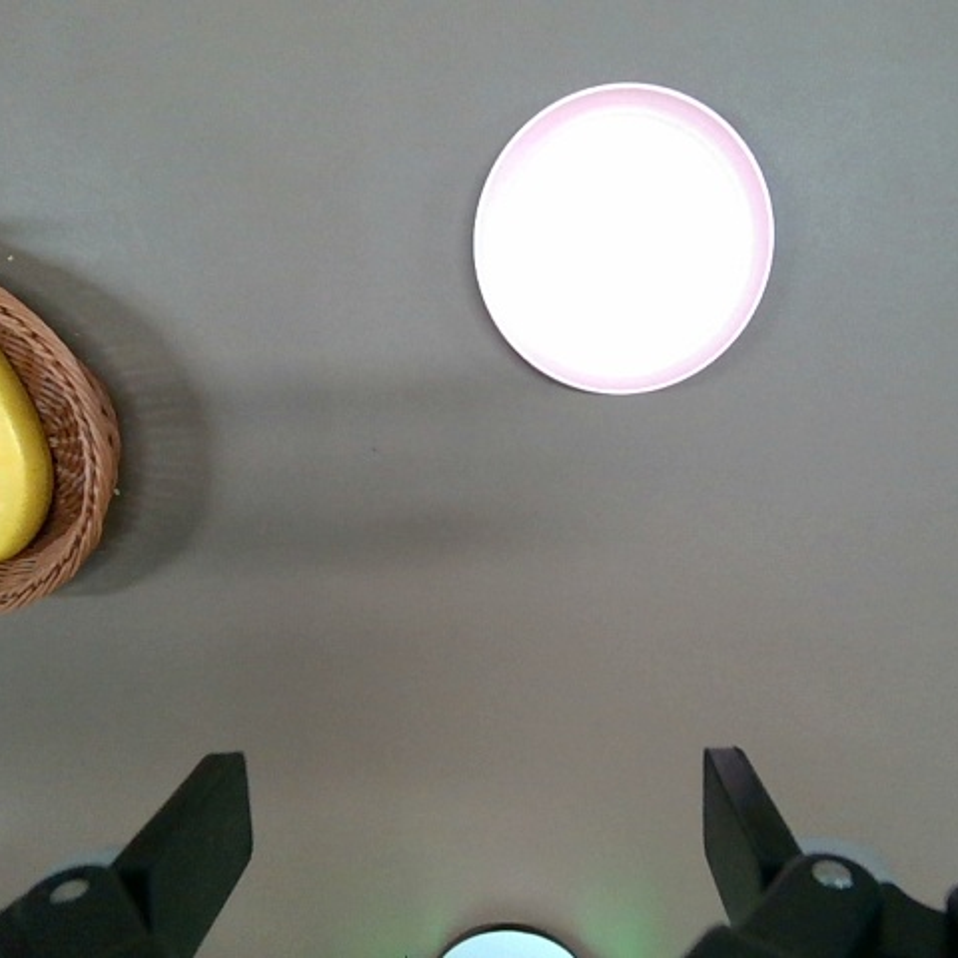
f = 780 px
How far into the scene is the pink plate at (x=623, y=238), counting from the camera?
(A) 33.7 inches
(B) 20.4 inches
(B) 20.4 inches
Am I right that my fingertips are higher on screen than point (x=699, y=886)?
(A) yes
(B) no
(A) yes
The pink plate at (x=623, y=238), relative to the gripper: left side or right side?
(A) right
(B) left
(A) right
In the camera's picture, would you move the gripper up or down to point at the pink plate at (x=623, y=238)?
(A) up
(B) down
(A) up
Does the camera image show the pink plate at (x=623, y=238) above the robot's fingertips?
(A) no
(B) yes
(B) yes
